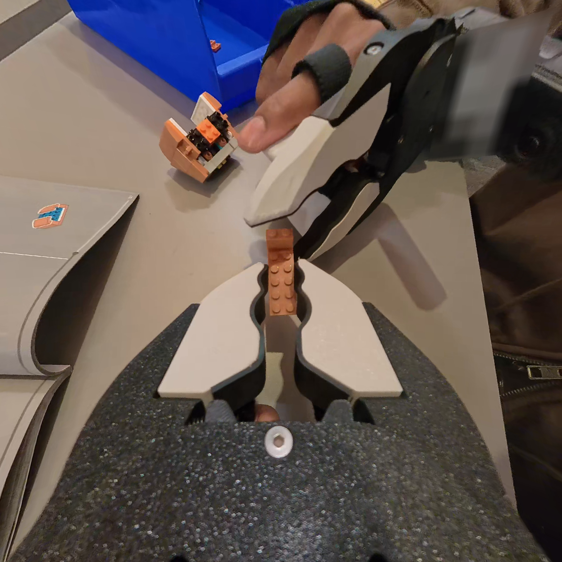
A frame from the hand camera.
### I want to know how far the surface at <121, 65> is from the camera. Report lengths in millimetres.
296 mm.

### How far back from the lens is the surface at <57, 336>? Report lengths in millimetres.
167 mm.

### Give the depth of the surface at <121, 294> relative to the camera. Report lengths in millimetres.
185 mm.

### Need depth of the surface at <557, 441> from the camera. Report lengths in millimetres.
158 mm.

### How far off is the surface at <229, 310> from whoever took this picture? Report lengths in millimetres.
91 mm.

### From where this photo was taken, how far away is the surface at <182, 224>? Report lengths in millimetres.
218 mm.

